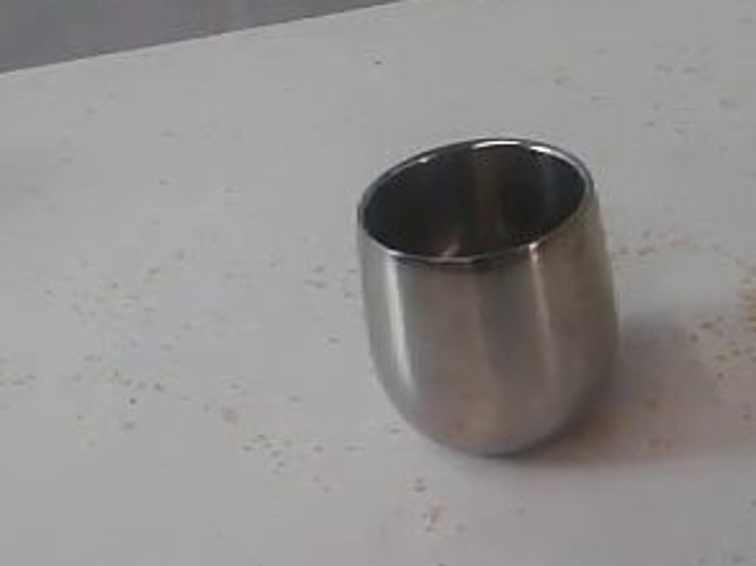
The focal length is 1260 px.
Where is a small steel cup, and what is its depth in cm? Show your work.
Pixel: (482, 376)
Endpoints: (466, 142), (511, 452)
Apparent size = sqrt((511 - 466)^2 + (452 - 142)^2) = 313 px
True size ≈ 9.4 cm
Distance = focal length * true size / apparent size = 1260 * 9.4 / 313 = 37.8 cm
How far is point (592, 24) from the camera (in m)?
0.613
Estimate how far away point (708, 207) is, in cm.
46.8
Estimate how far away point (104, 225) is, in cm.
53.3
